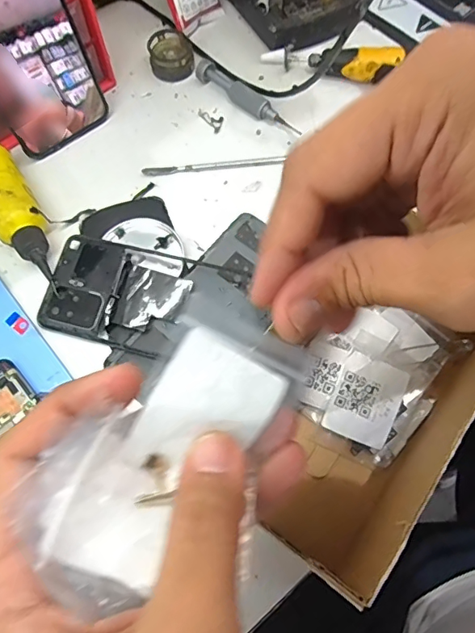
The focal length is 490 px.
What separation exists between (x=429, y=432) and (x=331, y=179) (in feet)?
0.719

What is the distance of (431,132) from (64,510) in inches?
5.76

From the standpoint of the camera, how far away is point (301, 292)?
0.161m

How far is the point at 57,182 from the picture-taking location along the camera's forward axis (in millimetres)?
391

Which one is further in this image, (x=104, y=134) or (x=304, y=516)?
(x=104, y=134)

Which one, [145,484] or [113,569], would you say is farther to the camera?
[145,484]

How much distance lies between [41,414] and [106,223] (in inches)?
9.71

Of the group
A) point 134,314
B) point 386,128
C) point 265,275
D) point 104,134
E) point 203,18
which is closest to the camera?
point 386,128

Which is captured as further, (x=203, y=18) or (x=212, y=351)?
(x=203, y=18)

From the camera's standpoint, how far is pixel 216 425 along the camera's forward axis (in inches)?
6.57

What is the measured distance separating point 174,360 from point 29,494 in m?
0.059

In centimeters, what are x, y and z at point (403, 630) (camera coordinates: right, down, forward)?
(13.7, 25.9, 40.0)

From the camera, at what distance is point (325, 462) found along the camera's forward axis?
0.967 feet

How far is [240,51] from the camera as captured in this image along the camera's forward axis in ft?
1.465

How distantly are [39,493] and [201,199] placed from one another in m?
0.280

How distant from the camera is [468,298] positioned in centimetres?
13.6

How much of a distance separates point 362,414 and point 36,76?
33.1cm

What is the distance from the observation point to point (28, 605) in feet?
0.411

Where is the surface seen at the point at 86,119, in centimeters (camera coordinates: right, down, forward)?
(-12.5, -16.4, 40.3)

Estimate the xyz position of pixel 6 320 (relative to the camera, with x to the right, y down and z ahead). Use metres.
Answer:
(-0.159, 0.003, 0.333)

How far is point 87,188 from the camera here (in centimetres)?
39.0

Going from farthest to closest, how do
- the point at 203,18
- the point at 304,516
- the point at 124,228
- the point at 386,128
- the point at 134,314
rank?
the point at 203,18
the point at 124,228
the point at 134,314
the point at 304,516
the point at 386,128

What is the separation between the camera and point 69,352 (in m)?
0.336
